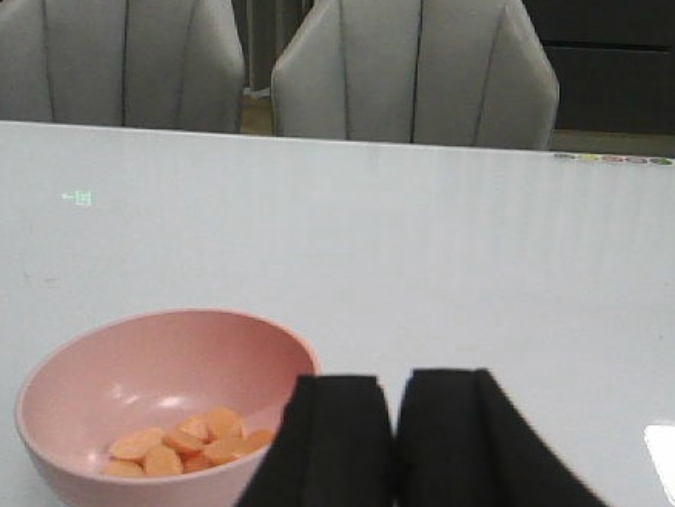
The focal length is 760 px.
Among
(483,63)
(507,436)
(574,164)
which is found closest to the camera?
(507,436)

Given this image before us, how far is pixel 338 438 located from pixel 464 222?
610mm

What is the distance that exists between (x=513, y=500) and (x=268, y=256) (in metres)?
0.544

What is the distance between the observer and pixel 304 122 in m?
1.276

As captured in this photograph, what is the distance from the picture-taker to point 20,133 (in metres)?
0.901

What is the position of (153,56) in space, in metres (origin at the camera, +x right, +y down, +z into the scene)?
(-0.332, -0.357, 1.383)

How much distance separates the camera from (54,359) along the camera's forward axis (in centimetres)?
38.1

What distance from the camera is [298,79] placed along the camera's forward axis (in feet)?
4.123

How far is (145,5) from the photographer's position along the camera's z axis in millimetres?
1381

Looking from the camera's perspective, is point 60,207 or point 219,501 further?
point 60,207

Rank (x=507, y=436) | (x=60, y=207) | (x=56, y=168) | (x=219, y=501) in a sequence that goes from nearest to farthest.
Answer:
1. (x=507, y=436)
2. (x=219, y=501)
3. (x=60, y=207)
4. (x=56, y=168)

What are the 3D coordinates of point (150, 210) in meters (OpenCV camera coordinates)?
(-0.170, -0.040, 0.700)

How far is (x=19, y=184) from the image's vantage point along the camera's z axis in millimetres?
752

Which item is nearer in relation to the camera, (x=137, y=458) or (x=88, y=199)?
(x=137, y=458)

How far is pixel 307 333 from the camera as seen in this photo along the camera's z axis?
0.513 meters

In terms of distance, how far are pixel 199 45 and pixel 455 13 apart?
448 millimetres

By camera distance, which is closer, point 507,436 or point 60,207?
point 507,436

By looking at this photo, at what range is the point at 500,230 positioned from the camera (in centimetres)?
68.0

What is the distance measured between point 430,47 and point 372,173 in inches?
23.46

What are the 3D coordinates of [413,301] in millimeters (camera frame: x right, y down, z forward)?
(56, 35, 558)

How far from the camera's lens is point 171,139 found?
0.898 m

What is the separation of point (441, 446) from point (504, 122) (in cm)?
122.0

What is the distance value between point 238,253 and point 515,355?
24.5 cm
